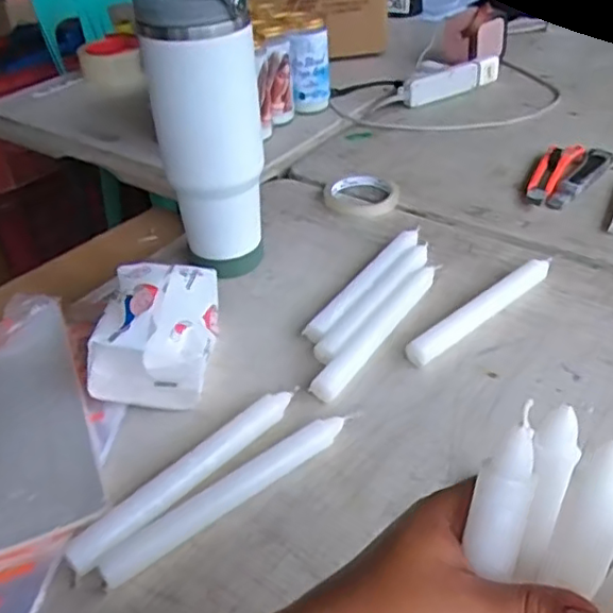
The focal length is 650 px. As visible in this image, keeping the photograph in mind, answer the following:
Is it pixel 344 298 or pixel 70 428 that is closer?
pixel 70 428

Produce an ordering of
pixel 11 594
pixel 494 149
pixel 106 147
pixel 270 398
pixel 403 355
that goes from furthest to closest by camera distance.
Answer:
pixel 106 147 → pixel 494 149 → pixel 403 355 → pixel 270 398 → pixel 11 594

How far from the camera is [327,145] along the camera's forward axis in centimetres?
96.8

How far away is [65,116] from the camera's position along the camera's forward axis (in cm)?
103.9

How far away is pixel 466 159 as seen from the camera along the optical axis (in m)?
0.881

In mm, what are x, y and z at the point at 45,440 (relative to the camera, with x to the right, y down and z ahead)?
(-196, 101, 491)

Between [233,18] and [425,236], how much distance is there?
317mm

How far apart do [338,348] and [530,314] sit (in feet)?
0.627

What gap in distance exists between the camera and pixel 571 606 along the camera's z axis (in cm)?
24.1

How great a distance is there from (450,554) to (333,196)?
604 millimetres

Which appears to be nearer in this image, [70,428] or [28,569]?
[28,569]

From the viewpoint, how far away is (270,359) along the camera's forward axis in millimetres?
583

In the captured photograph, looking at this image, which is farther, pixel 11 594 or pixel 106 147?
pixel 106 147

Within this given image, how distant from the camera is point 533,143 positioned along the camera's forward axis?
2.876 ft

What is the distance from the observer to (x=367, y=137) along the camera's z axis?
0.979m

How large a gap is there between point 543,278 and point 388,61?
0.861 m

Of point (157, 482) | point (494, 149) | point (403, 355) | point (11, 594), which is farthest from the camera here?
point (494, 149)

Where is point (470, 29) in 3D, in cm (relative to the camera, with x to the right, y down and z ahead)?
(27.7, -46.9, 110.9)

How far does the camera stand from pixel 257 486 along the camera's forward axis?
0.471m

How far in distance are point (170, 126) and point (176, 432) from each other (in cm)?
27.4

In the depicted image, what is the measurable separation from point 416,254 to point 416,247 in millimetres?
15

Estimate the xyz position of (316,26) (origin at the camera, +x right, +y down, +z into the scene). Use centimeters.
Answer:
(1.4, -41.6, 97.2)

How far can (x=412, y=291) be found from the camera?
2.102 feet
